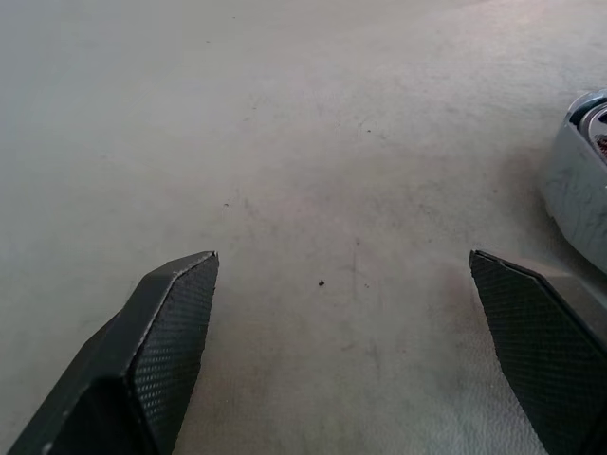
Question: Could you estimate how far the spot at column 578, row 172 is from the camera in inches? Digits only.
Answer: 4.0

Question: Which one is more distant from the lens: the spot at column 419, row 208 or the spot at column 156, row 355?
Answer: spot at column 419, row 208

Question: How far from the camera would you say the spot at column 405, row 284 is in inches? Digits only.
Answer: 3.9

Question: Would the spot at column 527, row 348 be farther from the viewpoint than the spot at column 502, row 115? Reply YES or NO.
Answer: NO

